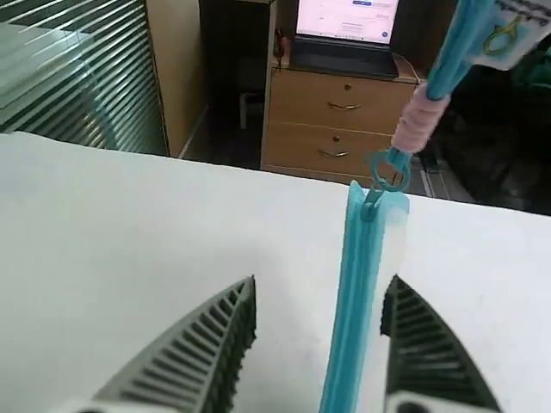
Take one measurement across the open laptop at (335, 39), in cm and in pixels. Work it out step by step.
Physical size: about 36.3 cm
Edge pixels: (294, 39), (389, 39)
Apparent size = 389 - 294 = 95 px
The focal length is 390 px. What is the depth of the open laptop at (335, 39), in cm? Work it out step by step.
Depth = focal length * physical size / apparent size = 390 * 36.3 / 95 = 149.0 cm
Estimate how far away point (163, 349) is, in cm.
9.4
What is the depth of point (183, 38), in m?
1.469
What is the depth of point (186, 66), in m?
1.528
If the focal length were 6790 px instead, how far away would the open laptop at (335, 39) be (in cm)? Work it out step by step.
Depth = focal length * physical size / apparent size = 6790 * 36.3 / 95 = 2594.5 cm
